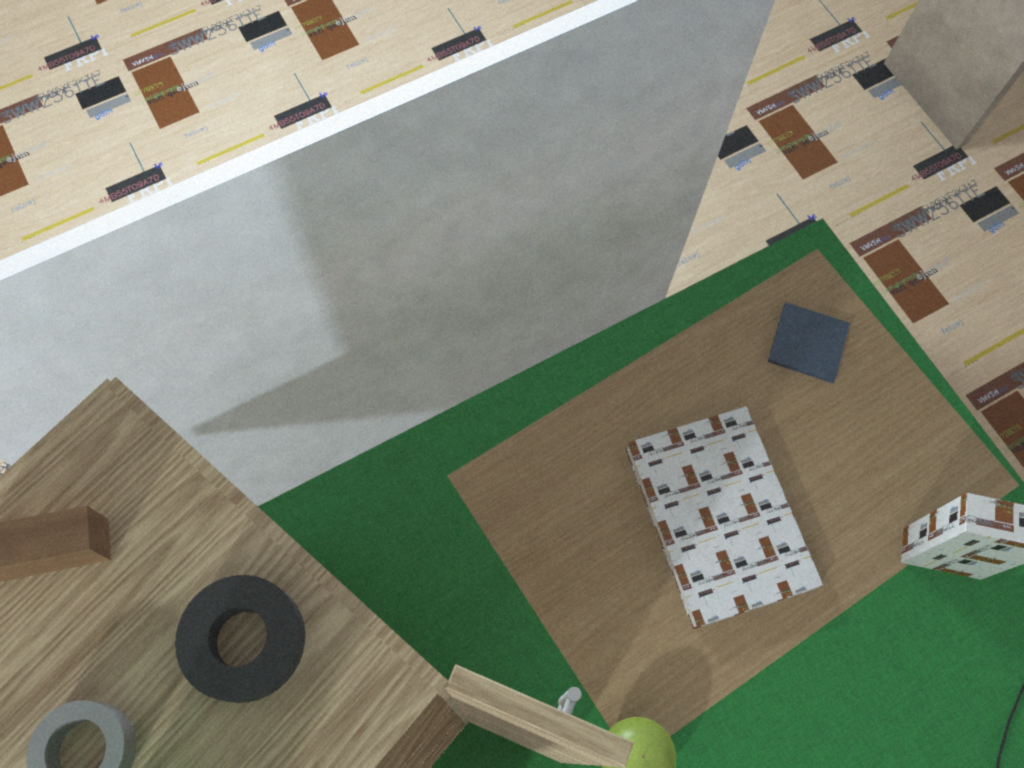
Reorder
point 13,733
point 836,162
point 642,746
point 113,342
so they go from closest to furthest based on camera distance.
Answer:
point 13,733 → point 642,746 → point 113,342 → point 836,162

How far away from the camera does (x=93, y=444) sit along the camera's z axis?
23.38 inches

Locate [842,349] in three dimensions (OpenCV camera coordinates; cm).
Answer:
(42.2, -4.4, 123.9)

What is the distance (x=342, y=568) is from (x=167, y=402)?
36.7cm

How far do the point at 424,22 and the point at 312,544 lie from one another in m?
1.546

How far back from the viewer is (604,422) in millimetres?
1208

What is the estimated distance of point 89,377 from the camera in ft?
3.792

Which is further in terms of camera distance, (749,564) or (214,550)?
(749,564)

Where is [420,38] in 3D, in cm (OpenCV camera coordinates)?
(-21.4, -80.9, 227.1)

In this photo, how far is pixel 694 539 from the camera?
1.132 metres

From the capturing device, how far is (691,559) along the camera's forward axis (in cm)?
112.4

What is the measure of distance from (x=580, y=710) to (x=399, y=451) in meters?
0.370

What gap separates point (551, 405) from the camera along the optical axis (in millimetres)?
1215

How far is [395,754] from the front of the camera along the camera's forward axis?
2.322 ft

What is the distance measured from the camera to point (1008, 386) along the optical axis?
1.977 m

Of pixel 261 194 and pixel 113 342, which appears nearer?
pixel 261 194

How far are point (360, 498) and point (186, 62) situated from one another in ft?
4.904
